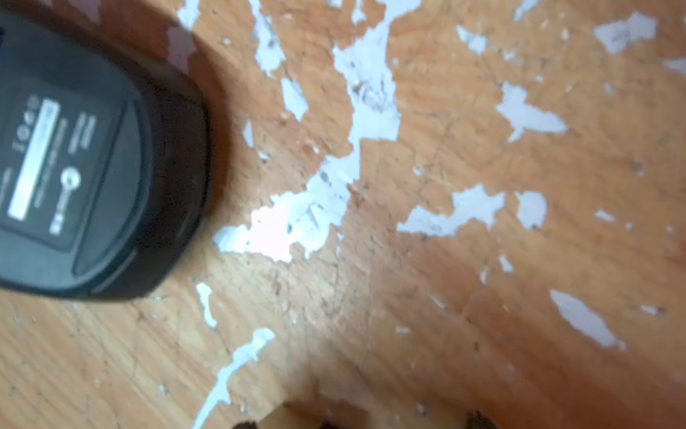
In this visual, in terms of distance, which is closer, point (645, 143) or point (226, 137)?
point (645, 143)

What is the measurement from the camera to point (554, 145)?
0.287 ft

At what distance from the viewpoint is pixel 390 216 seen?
9.9 cm

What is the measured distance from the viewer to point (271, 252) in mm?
108

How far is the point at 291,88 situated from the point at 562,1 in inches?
2.33

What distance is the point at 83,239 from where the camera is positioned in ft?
0.31

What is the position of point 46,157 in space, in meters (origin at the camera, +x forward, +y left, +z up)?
(0.093, 0.060, 0.011)

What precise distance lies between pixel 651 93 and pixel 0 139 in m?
0.13

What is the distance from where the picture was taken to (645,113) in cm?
8.2

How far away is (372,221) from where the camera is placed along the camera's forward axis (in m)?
0.10

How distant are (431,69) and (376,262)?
0.135ft

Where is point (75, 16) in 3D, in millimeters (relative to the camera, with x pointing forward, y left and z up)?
(118, 69, 48)

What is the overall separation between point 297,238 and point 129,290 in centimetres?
3.7

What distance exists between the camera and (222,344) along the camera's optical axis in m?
0.12

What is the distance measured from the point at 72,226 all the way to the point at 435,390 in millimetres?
84

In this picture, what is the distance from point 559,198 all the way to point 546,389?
1.48 inches

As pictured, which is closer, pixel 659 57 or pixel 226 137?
pixel 659 57

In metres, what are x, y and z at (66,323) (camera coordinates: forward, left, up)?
(0.129, 0.076, -0.028)

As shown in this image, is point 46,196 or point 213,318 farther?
point 213,318

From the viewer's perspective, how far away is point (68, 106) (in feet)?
0.30

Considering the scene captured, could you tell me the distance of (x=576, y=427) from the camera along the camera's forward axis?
9.2cm
